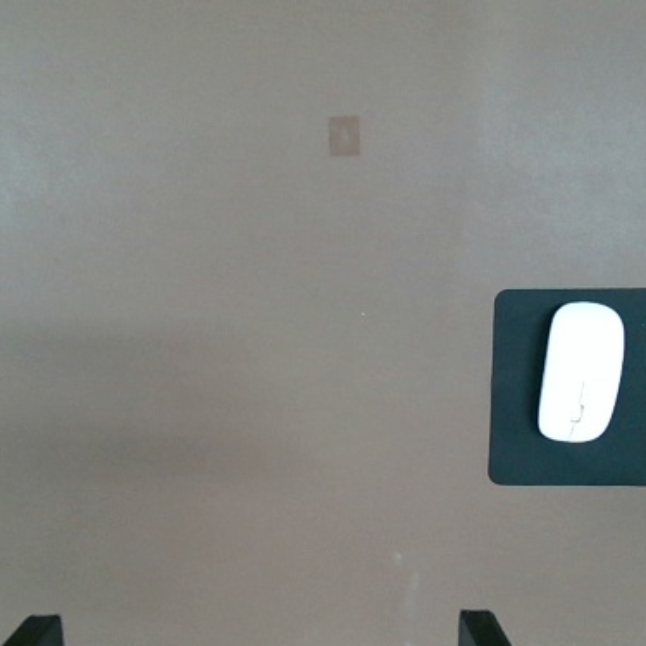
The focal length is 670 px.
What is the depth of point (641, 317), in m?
0.525
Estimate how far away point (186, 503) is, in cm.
57.8
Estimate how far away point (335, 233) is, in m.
0.529
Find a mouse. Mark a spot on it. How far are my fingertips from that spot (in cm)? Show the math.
Where the fingertips would meet: at (264, 625), depth ≈ 16.4 cm
Mouse: at (583, 369), depth ≈ 51.7 cm
Ahead = object depth − fingertip depth = 51.7 − 16.4 = 35.3 cm
Right of the fingertips ≈ 22.5 cm
Down from the fingertips ≈ -6.5 cm
Distance = √(ahead² + right² + down²) = √(35.3² + 22.5² + (-6.5)²) = 42.4 cm
